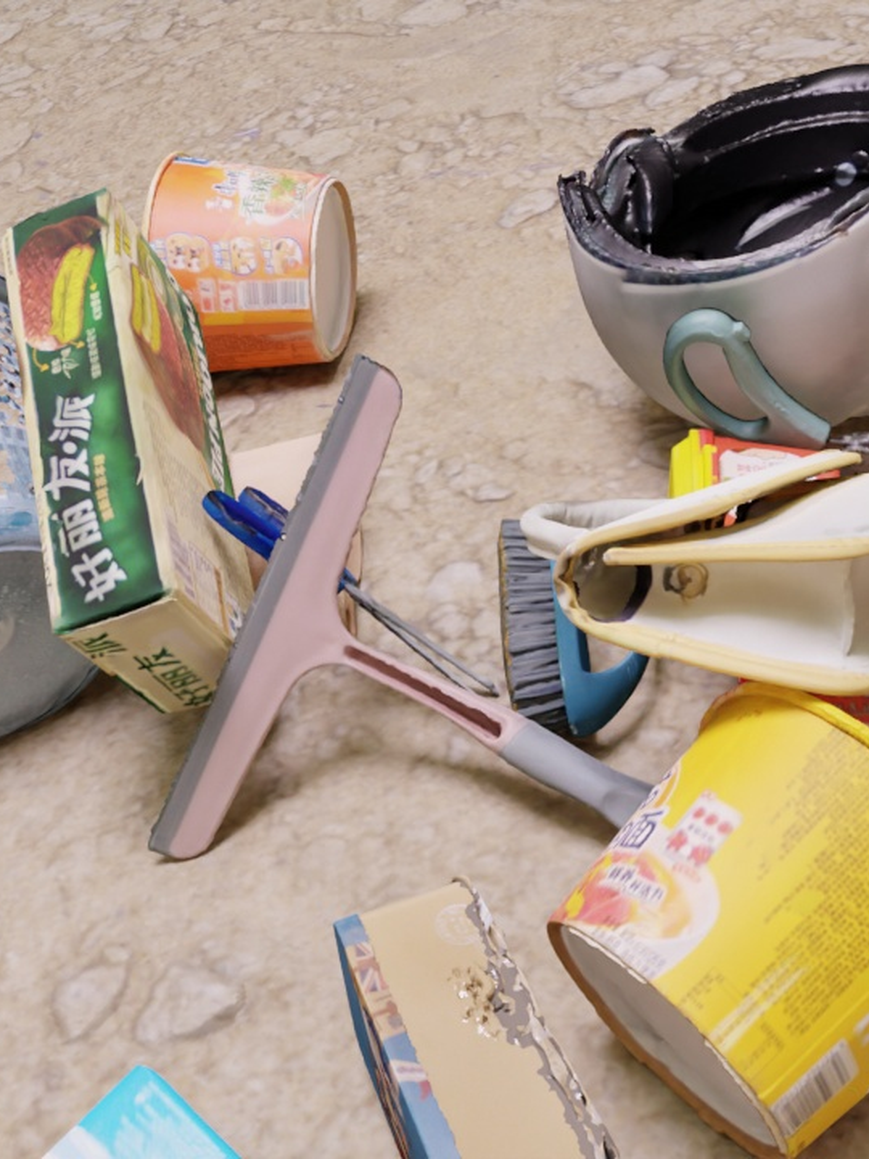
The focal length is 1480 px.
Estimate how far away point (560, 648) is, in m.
0.68
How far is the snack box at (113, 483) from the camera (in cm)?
72.4
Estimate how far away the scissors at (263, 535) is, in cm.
70.0
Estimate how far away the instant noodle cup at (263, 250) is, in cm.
98.6
